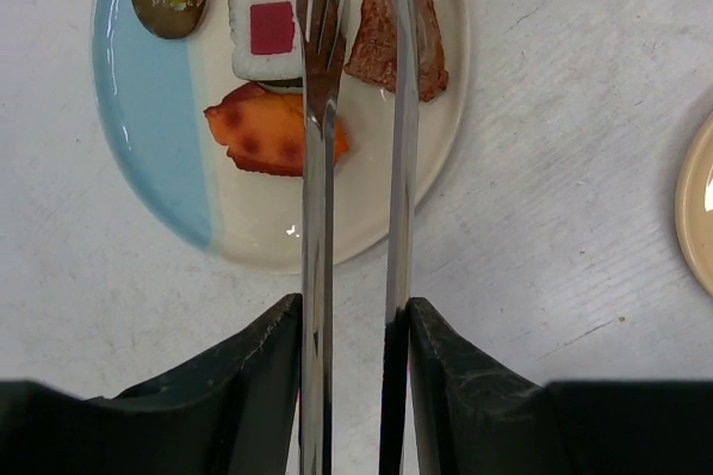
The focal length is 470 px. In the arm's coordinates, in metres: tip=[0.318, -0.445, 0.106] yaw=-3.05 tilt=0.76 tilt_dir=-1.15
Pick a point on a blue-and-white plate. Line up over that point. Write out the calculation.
Blue-and-white plate: pixel (156, 142)
Going straight down, the gripper lands at: (417, 256)
Error right in the image ≈ -0.149 m
Error up in the image ≈ 0.059 m
Image right, in the arm's axes = (cos(yaw), sin(yaw)) = (cos(-3.05), sin(-3.05)) = (-0.996, -0.091)
Image up, in the arm's axes = (-sin(yaw), cos(yaw)) = (0.091, -0.996)
Move = error right × image right + error up × image up = -0.149 × (-0.996, -0.091) + 0.059 × (0.091, -0.996) = (0.154, -0.045) m
New position = tip + move = (0.318, -0.445) + (0.154, -0.045) = (0.472, -0.490) m
Distance to move = √(0.154² + (-0.045)²) = 0.160 m
Lined up before the move (within 0.02 m)? 0.160 ≥ 0.02, so no
